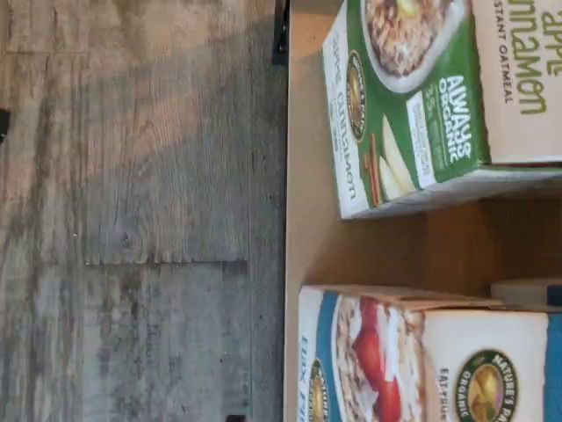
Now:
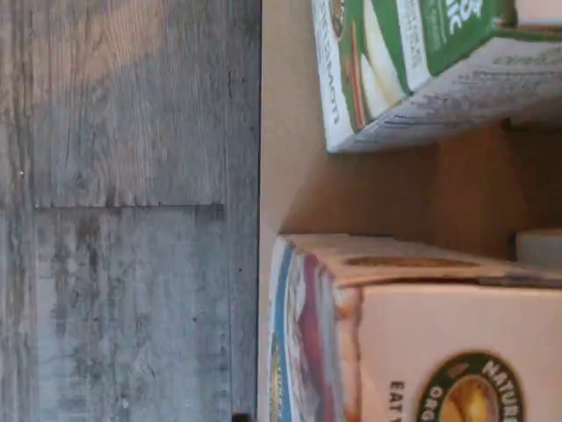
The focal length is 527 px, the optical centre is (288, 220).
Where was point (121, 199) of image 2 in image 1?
[160, 256]
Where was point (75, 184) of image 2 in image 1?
[122, 244]
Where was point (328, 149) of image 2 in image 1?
[343, 216]
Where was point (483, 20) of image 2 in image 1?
[471, 160]
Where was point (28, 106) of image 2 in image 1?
[83, 179]
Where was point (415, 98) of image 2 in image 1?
[423, 191]
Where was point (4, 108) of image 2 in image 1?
[62, 181]
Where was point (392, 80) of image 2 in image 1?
[406, 178]
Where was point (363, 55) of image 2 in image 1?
[381, 157]
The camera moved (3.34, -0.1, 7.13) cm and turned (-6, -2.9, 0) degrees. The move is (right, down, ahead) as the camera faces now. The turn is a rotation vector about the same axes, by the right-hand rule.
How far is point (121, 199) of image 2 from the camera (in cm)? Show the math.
Match in image 1: (160, 256)
Lens distortion: small
Corrected for the turn = (160, 256) rotated by (6, 2.9, 0) degrees = (188, 201)
Parallax in x = 188 − 121 = 67 px
Pixels from centre = 188 − 288 = -100 px
Depth = (focal length × move right − pixels from centre × move ahead) / parallax = (527 × 3.34 − (-100) × 7.13) / 67 = (1760.18 − (-713)) / 67 = 2473.18 / 67 = 36.9 cm
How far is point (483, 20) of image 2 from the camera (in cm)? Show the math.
Match in image 1: (471, 160)
Lens distortion: small
Corrected for the turn = (471, 160) rotated by (6, 2.9, 0) degrees = (505, 101)
Parallax in y = 101 − 20 = 81 px
Pixels from centre = 101 − 220 = -119 px
Depth = (focal length × move down − pixels from centre × move ahead) / parallax = (527 × (-0.1) − (-119) × 7.13) / 81 = (-52.7 − (-848.47)) / 81 = 795.77 / 81 = 9.8 cm
